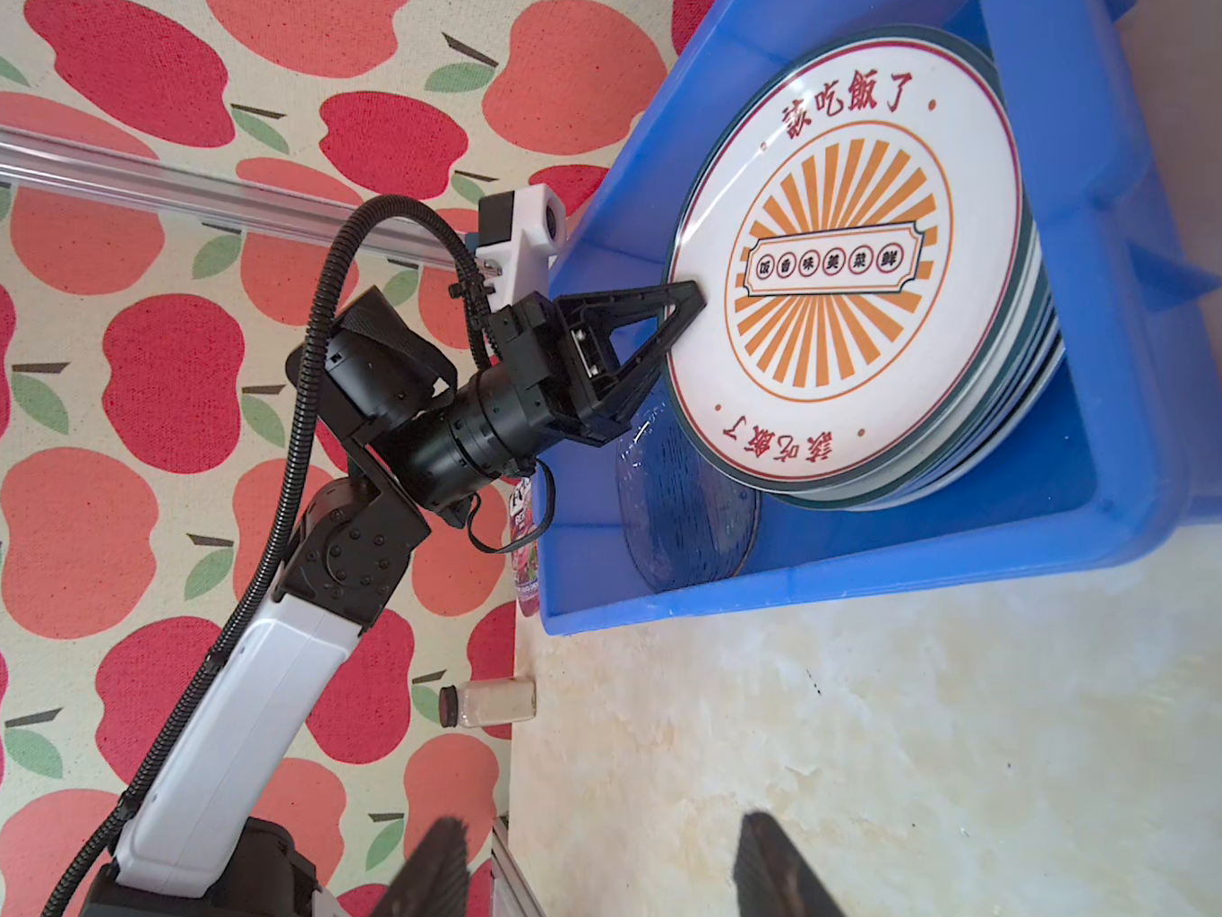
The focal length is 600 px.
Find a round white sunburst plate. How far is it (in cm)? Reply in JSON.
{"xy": [855, 243], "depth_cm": 26.1}
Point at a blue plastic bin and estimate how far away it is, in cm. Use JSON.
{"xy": [1118, 463], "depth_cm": 12.8}
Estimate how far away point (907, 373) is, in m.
0.237
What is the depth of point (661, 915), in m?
0.459
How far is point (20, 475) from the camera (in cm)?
62.3
